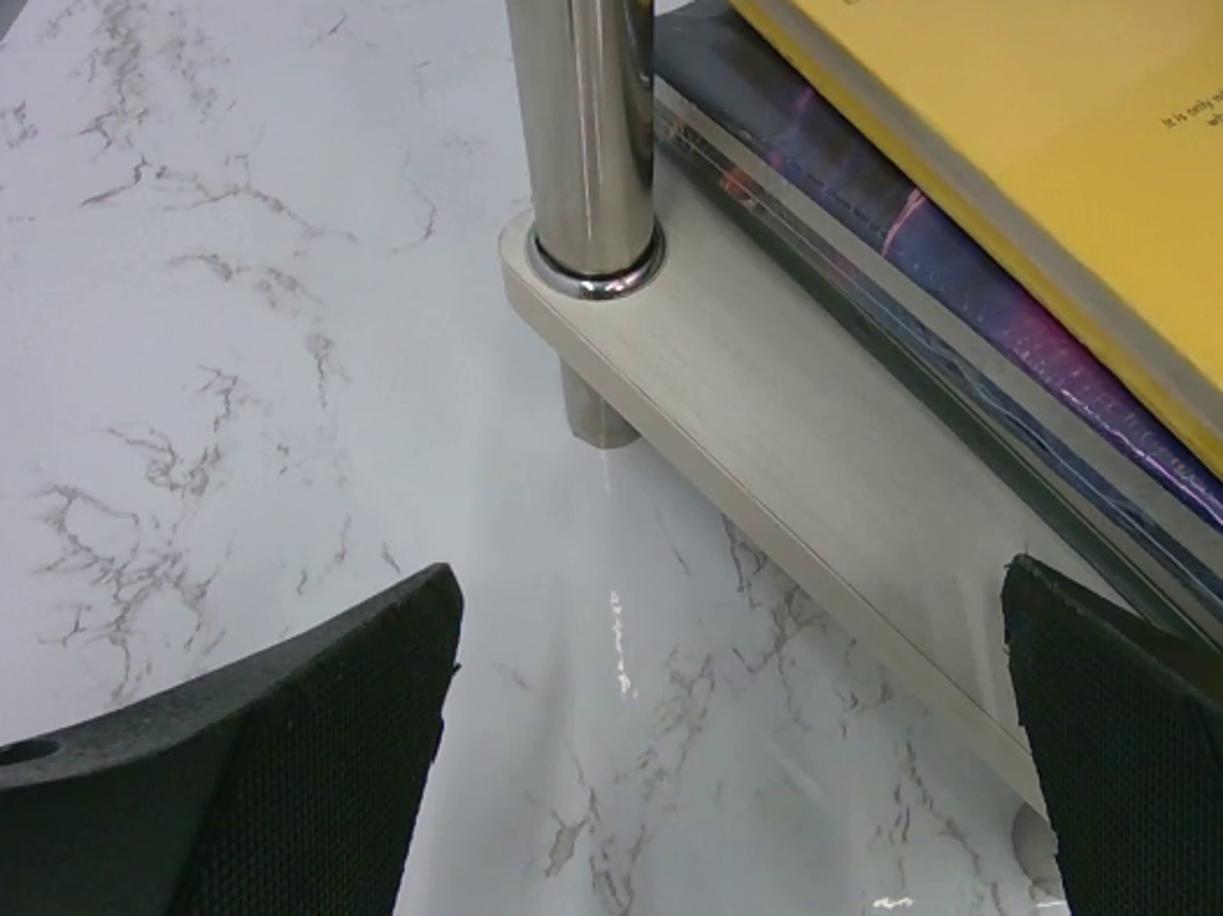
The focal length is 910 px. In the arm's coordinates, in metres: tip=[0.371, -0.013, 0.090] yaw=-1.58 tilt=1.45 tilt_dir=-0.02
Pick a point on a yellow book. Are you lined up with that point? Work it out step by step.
Yellow book: pixel (1186, 117)
Going straight down, the gripper lands at: (707, 731)
Error right in the image ≈ 0.078 m
Error up in the image ≈ 0.074 m
Image right, in the arm's axes = (cos(yaw), sin(yaw)) = (cos(-1.58), sin(-1.58)) = (-0.009, -1.000)
Image up, in the arm's axes = (-sin(yaw), cos(yaw)) = (1.000, -0.009)
Move = error right × image right + error up × image up = 0.078 × (-0.009, -1.000) + 0.074 × (1.000, -0.009) = (0.073, -0.079) m
Target = tip + move = (0.371, -0.013) + (0.073, -0.079) = (0.444, -0.092) m
Distance to move = √(0.073² + (-0.079)²) = 0.108 m
Lined up (within 0.02 m)? 0.108 ≥ 0.02, so no
